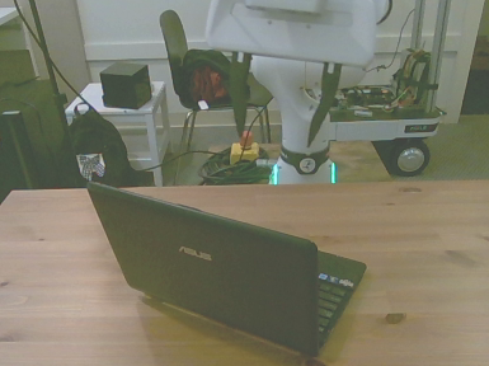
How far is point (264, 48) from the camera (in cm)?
56.4
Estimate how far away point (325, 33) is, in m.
0.54
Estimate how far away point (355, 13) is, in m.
0.53
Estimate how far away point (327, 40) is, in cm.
54.4
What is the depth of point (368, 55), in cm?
53.6
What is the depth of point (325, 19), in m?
0.54
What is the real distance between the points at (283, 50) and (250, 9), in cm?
6.0
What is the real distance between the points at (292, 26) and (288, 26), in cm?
0.4
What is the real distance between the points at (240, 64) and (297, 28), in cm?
7.6
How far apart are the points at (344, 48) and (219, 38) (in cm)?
14.4
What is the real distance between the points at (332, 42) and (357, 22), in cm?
3.3
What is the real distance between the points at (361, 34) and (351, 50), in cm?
1.8
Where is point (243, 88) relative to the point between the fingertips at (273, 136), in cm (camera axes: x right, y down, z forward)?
-3.7, -5.5, -1.4
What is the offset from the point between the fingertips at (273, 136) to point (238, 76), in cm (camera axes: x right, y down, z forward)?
-4.3, -6.8, -1.5
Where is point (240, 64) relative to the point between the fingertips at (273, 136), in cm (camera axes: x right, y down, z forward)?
-4.0, -8.2, -1.9
